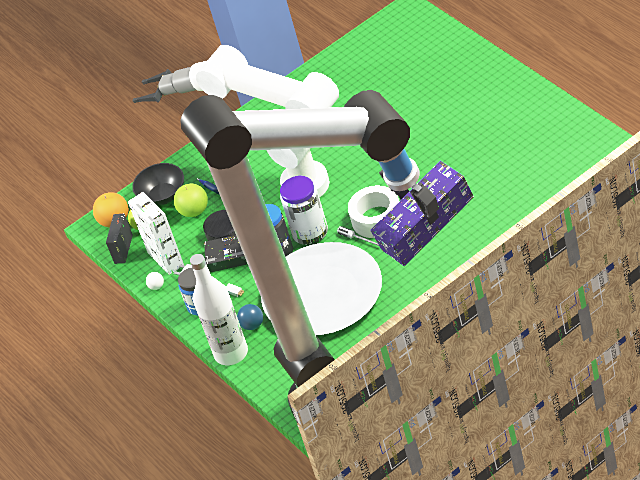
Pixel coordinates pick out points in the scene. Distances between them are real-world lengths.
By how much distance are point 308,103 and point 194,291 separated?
482 millimetres

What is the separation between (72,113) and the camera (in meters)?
6.782

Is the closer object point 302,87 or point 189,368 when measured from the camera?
point 302,87

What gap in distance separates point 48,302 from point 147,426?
596 millimetres

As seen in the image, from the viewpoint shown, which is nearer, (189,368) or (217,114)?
(217,114)

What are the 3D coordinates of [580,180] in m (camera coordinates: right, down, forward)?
(0.543, -0.124, 4.553)

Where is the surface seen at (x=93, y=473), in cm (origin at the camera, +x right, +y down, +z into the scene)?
(-60.0, 61.9, 578.5)

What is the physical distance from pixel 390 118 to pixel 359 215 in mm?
780

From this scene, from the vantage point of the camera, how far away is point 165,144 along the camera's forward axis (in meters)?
6.598

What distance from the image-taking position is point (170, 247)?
4.865m

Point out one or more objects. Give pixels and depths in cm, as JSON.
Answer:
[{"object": "box", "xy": [411, 221], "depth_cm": 432.7}, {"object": "ball", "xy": [154, 281], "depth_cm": 485.9}]

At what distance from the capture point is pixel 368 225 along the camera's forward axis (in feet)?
15.847

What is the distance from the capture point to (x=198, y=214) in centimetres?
499.8

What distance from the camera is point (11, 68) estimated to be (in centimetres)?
699.0

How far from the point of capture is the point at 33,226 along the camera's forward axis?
21.238 ft

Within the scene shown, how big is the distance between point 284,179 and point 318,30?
1.890 metres

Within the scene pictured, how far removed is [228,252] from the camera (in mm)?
4878

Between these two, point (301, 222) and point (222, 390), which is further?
point (222, 390)
